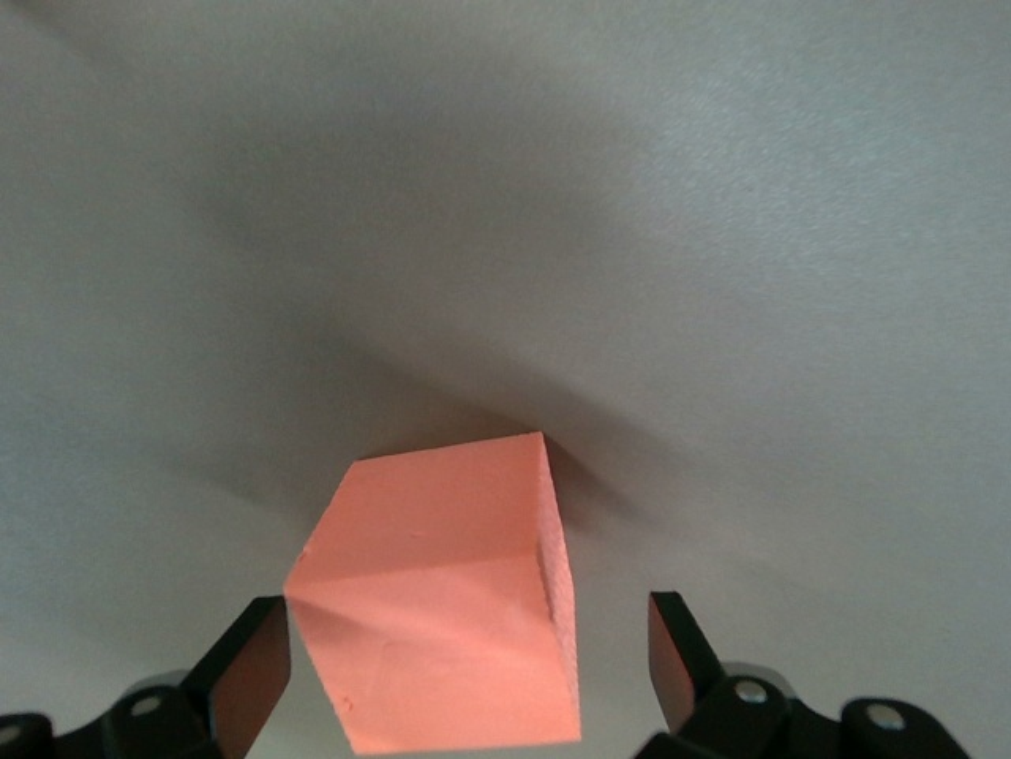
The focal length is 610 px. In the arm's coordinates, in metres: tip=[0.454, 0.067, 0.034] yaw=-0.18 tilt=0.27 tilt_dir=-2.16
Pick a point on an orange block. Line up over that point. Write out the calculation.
Orange block: pixel (441, 609)
Going straight down, the gripper lands at: (468, 604)
Error right in the picture ~ -0.003 m
Error up in the picture ~ 0.016 m
Picture right, in the arm's axes = (cos(yaw), sin(yaw)) = (cos(-0.18), sin(-0.18)) = (0.984, -0.179)
Picture up, in the arm's axes = (-sin(yaw), cos(yaw)) = (0.179, 0.984)
Move = error right * picture right + error up * picture up = -0.003 * (0.984, -0.179) + 0.016 * (0.179, 0.984) = (0.000, 0.016) m
Goal = tip + move = (0.454, 0.067) + (0.000, 0.016) = (0.454, 0.083) m
Distance to move = sqrt(0.000**2 + 0.016**2) = 0.016 m
Already lined up (within 0.02 m)? 0.016 < 0.02, so yes
